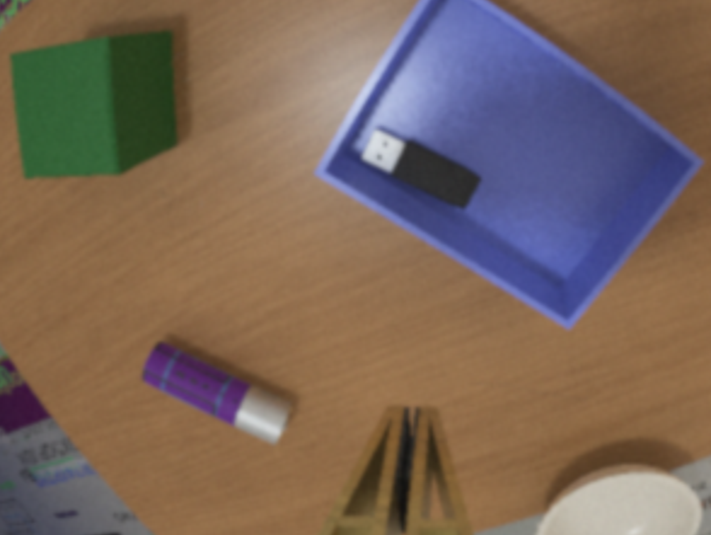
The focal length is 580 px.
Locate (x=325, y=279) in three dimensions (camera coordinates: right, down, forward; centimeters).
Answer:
(-1.3, 0.5, 24.0)

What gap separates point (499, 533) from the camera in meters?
0.284

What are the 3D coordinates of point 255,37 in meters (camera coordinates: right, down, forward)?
(-0.040, -0.086, 0.206)

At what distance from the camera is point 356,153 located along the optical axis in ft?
0.699

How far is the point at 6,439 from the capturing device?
0.334 m

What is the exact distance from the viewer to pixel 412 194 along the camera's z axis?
8.48 inches

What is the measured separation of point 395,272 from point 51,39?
0.184m

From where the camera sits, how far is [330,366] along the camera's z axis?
0.257 metres

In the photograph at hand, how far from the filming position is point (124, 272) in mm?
258

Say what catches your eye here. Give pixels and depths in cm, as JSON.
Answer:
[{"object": "block", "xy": [95, 105], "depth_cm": 17.8}, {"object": "tray", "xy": [521, 146], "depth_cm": 20.0}, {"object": "battery", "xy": [216, 393], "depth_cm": 25.3}, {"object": "USB stick", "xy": [422, 168], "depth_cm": 20.3}, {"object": "bowl", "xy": [617, 524], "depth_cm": 26.3}]

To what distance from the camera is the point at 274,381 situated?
266 mm

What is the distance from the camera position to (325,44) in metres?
0.202
